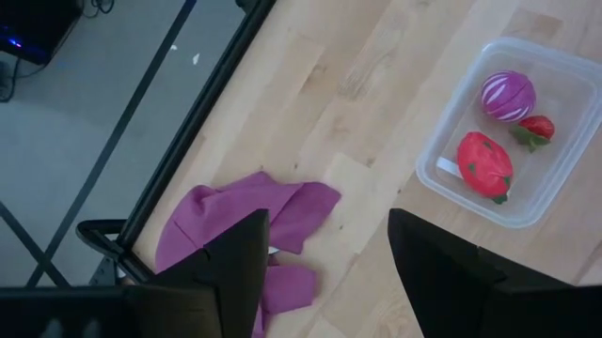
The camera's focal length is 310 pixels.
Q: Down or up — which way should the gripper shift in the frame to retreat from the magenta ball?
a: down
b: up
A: a
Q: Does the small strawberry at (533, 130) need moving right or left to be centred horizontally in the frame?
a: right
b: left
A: b
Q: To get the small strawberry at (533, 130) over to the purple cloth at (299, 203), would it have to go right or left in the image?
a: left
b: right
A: a
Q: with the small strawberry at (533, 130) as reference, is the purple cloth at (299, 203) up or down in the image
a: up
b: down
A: b
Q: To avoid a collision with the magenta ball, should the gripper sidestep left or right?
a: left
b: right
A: a
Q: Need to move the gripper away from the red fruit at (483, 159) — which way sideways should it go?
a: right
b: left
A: b
